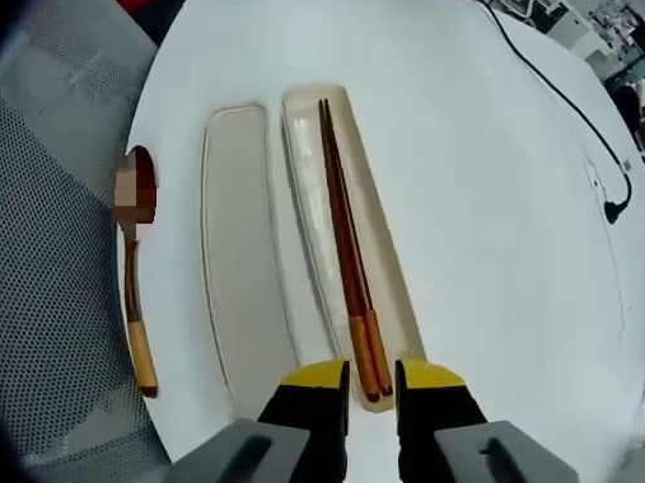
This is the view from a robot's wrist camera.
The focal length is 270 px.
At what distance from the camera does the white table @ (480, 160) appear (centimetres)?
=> About 21.7 centimeters.
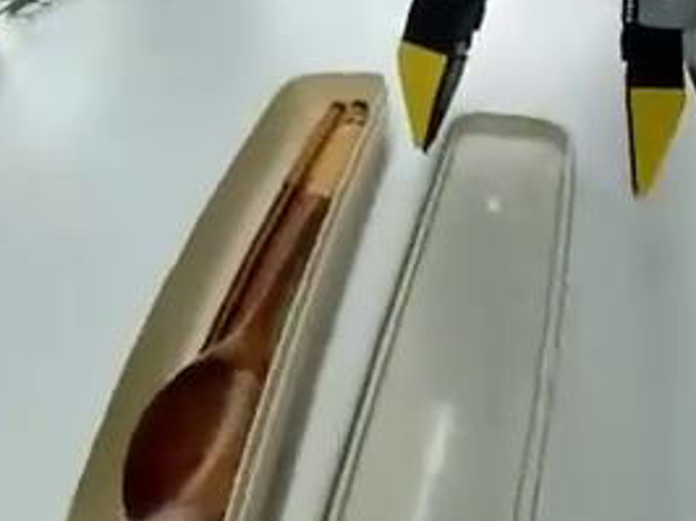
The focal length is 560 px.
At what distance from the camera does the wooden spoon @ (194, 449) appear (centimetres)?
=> About 13.9 centimeters.
